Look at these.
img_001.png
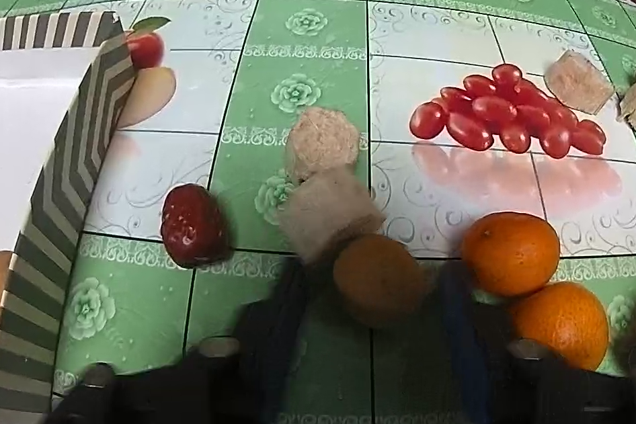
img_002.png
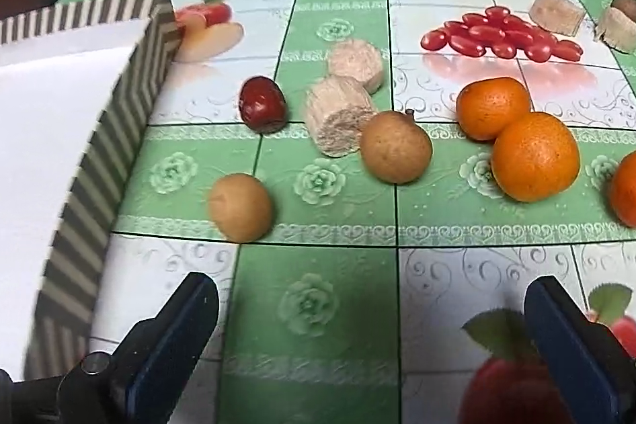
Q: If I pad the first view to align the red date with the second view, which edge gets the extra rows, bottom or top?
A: bottom
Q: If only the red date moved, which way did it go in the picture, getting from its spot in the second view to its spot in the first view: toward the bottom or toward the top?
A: toward the bottom
